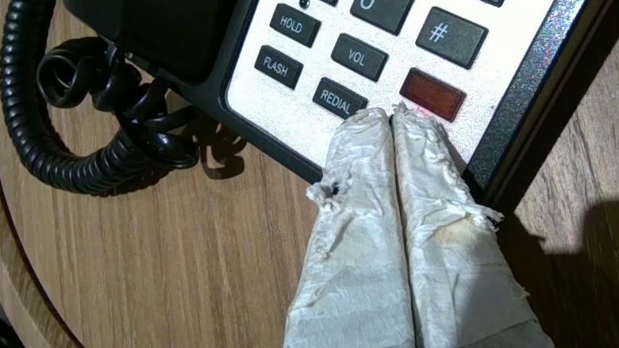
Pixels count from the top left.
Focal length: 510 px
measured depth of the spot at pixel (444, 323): 7.2 centimetres
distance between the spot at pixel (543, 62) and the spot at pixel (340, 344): 7.2 centimetres
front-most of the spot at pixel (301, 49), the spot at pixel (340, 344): the spot at pixel (340, 344)
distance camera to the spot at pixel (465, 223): 8.6 centimetres
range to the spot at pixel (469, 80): 11.2 centimetres
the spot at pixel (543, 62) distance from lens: 10.3 centimetres
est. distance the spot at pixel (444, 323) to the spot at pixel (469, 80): 6.0 centimetres
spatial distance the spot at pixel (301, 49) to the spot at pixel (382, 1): 2.6 centimetres
